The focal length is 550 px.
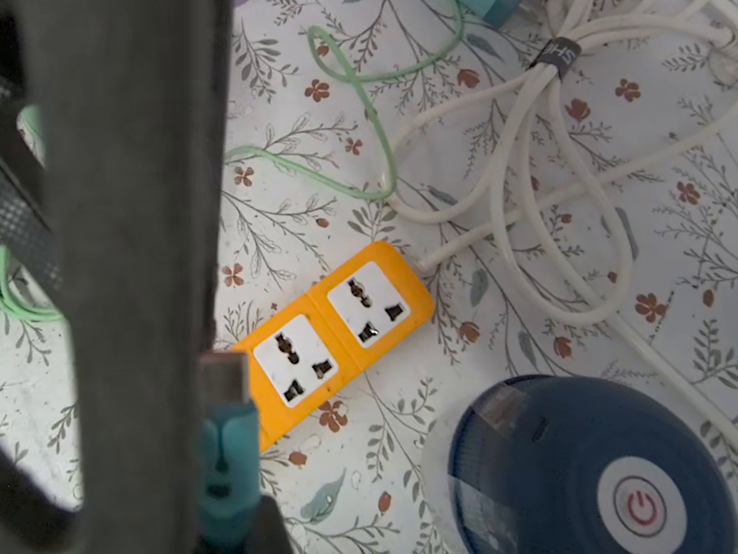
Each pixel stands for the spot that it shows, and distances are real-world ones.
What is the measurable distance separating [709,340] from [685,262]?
0.044 m

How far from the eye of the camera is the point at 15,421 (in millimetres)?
274

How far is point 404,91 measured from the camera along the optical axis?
38.6cm

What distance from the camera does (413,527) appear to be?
0.317 metres

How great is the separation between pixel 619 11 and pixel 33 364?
430 mm

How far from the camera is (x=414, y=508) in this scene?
32.0cm

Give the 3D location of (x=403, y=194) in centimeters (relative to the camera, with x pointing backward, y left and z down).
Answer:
(-36.5, -1.9, -5.0)

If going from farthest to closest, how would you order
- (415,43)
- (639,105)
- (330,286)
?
1. (639,105)
2. (415,43)
3. (330,286)

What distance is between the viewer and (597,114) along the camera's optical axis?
0.415 meters

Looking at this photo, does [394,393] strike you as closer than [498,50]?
Yes

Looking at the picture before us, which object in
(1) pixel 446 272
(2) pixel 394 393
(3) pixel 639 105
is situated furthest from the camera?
(3) pixel 639 105

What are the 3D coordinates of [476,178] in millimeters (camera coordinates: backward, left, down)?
(-381, -66, -61)

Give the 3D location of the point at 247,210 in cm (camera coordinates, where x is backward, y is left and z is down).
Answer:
(-33.8, 7.8, -3.9)

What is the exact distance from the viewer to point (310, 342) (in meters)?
0.297

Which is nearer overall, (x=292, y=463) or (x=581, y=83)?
(x=292, y=463)

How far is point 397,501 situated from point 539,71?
256 millimetres

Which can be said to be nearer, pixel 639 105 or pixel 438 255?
pixel 438 255

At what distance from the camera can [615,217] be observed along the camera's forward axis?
1.211ft

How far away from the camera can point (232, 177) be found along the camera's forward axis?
0.341 m

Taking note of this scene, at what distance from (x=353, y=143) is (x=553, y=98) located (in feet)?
0.402

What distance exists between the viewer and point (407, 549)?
0.314 m

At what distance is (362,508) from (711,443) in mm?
198

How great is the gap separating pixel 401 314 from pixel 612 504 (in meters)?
0.122
